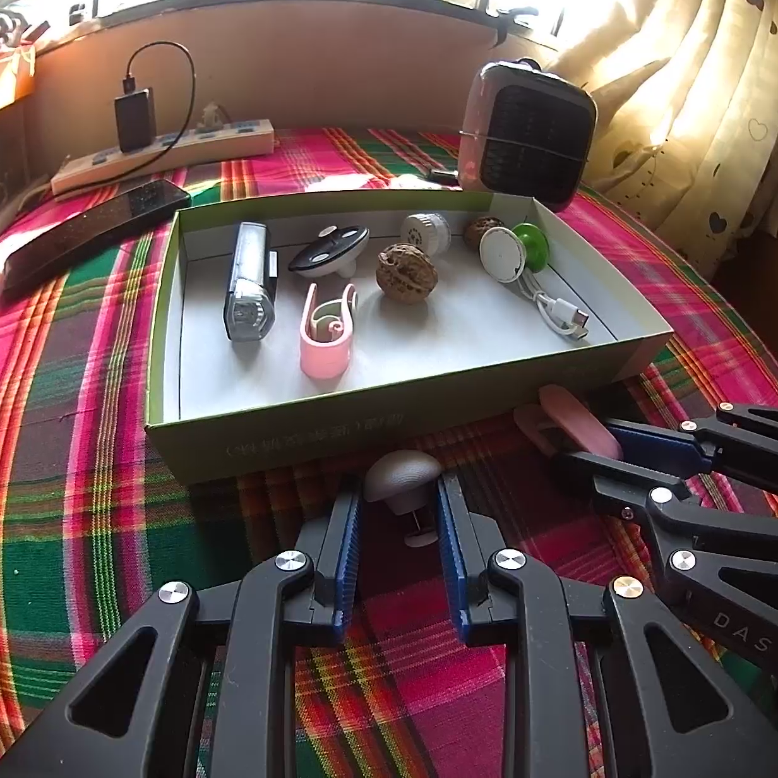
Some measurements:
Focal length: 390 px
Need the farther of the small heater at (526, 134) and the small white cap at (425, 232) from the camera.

The small heater is the more distant one.

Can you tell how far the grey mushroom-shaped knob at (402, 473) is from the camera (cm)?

That's 11.2 cm.

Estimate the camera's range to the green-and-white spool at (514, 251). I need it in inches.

The depth is 8.1 in.

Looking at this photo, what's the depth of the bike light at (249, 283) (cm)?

That's 15.0 cm.

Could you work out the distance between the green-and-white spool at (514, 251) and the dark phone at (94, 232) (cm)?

I'd say 28.2 cm.

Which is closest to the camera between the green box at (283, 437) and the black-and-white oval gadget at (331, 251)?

The green box, it seems.

